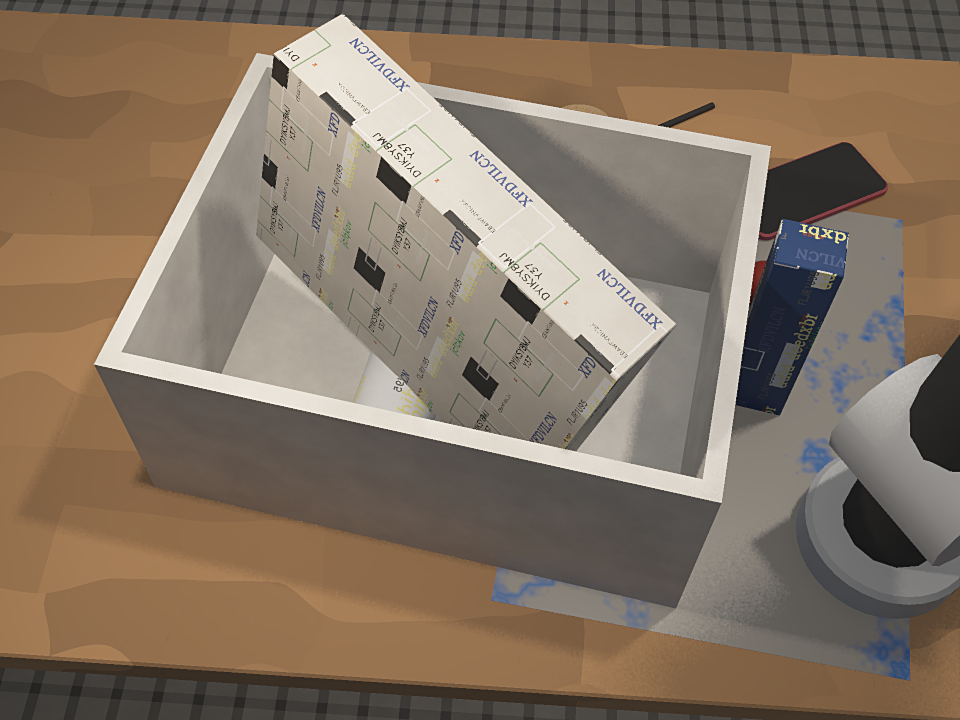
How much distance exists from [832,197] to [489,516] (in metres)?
0.479

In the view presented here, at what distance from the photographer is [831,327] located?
3.098 ft

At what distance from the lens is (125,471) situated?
0.861m

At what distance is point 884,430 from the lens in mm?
708

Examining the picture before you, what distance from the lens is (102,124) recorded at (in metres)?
1.065

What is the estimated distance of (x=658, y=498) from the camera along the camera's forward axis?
0.678 m

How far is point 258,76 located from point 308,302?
0.192 metres

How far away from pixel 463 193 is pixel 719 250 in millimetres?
319

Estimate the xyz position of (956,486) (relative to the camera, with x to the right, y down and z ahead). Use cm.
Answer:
(28.8, 7.7, 67.8)

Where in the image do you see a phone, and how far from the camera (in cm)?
(818, 187), 102.1 cm

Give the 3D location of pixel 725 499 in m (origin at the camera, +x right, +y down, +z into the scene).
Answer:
(0.187, 0.106, 0.854)

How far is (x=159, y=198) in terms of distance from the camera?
1015mm

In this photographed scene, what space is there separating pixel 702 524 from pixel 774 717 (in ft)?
0.617

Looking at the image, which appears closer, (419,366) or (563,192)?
(419,366)

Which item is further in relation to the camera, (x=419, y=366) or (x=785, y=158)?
(x=785, y=158)

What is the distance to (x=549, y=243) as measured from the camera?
666 mm

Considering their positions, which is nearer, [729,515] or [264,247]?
[729,515]

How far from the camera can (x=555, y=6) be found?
2397mm
